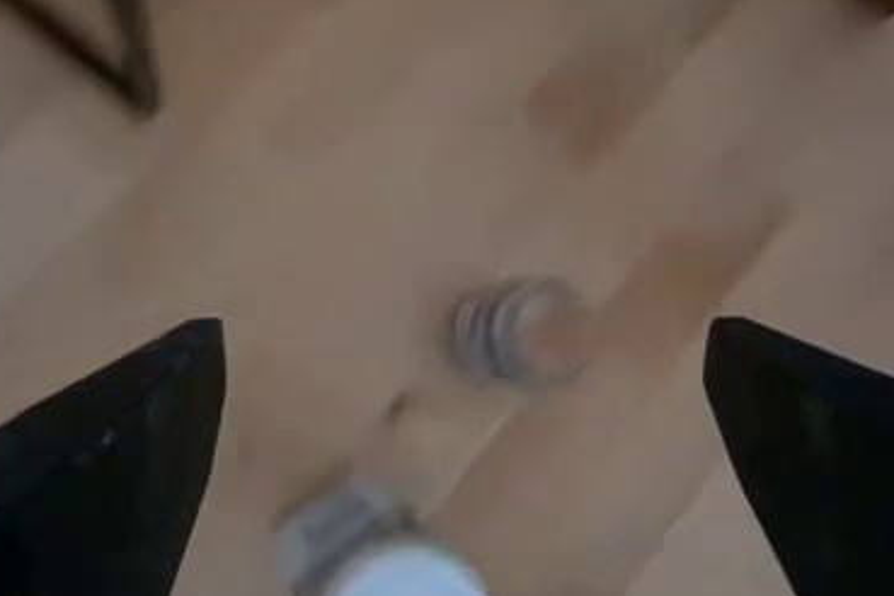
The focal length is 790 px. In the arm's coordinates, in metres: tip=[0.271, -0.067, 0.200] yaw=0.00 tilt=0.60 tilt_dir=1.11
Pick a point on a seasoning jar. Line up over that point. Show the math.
Seasoning jar: at (388, 589)
Going straight down, the gripper lands at: (269, 363)
Offset right in the image ≈ 0.018 m
Offset up in the image ≈ -0.058 m
Image right, in the arm's axes = (cos(yaw), sin(yaw)) = (cos(0.00), sin(0.00)) = (1.000, 0.000)
Image up, in the arm's axes = (-sin(yaw), cos(yaw)) = (0.000, 1.000)
Move = offset right * image right + offset up * image up = 0.018 * (1.000, 0.000) + (-0.058) * (0.000, 1.000) = (0.018, -0.058) m
New position = tip + move = (0.271, -0.067) + (0.018, -0.058) = (0.289, -0.125) m
Length of the move = sqrt(0.018^2 + (-0.058)^2) = 0.061 m
Lined up before the move (within 0.02 m)? 0.061 >= 0.02, so no
